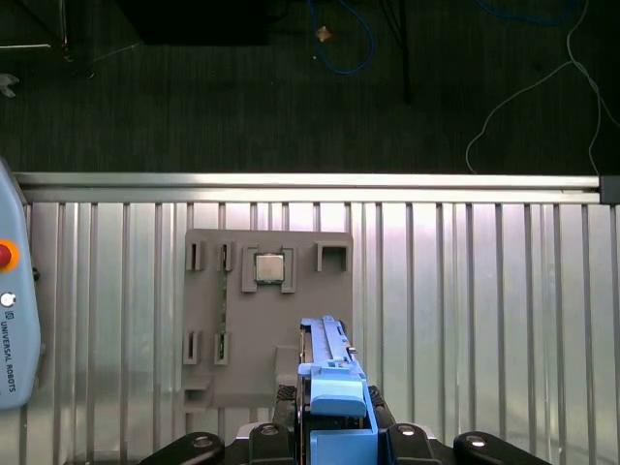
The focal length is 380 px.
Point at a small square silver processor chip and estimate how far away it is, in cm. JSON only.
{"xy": [267, 263], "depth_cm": 45.9}
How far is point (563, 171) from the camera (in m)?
1.36
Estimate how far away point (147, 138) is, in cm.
128.8
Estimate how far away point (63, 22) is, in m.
1.20
